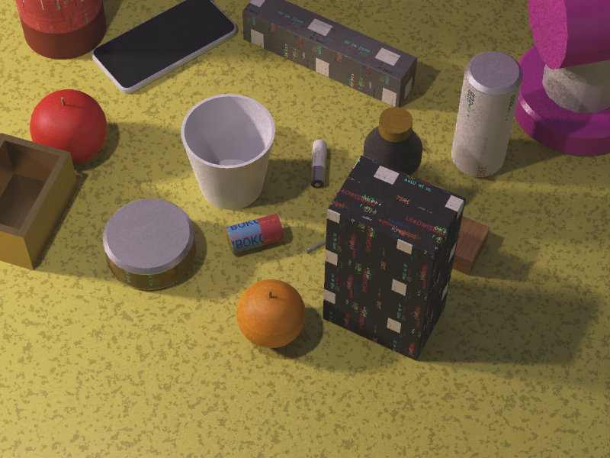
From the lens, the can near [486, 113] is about 121 cm away.
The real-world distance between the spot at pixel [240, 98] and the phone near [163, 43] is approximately 18 cm.
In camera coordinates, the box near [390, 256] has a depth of 107 cm.
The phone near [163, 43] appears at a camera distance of 138 cm.
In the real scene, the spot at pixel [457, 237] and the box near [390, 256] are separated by 7 cm, point to point.
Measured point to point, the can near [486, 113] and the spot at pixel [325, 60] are 21 cm apart.
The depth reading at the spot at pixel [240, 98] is 124 cm.
